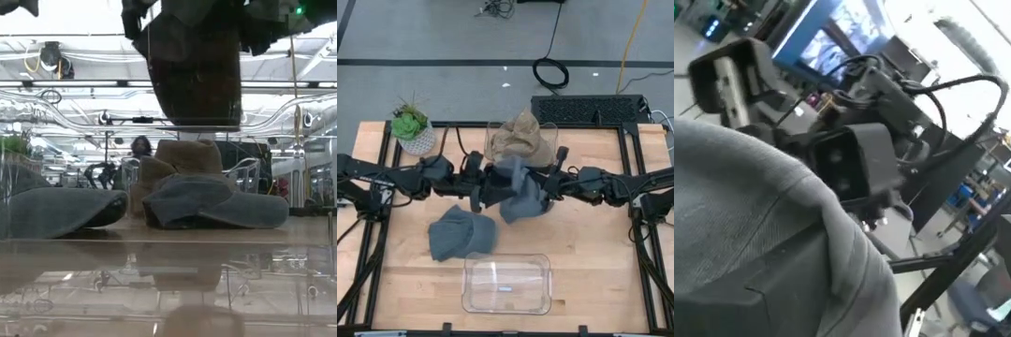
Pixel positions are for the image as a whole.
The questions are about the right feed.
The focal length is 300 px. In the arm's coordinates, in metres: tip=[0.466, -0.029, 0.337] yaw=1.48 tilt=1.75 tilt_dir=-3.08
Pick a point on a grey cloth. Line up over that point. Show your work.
Grey cloth: at (696, 225)
Where the gripper would land: (876, 269)
Error right in the image: about -0.057 m
Error up in the image: about -0.011 m (measured in the arm's xy plane; from this camera angle, the point appears above the landing spot)
Image right, in the arm's axes = (cos(yaw), sin(yaw)) = (cos(1.48), sin(1.48)) = (0.091, 0.996)
Image up, in the arm's axes = (-sin(yaw), cos(yaw)) = (-0.996, 0.091)
Move = error right * image right + error up * image up = -0.057 * (0.091, 0.996) + (-0.011) * (-0.996, 0.091) = (0.006, -0.058) m
Goal = tip + move = (0.466, -0.029) + (0.006, -0.058) = (0.472, -0.087) m
Distance to move = sqrt(0.006^2 + (-0.058)^2) = 0.058 m
Lined up already (within 0.02 m)? 0.058 >= 0.02, so no
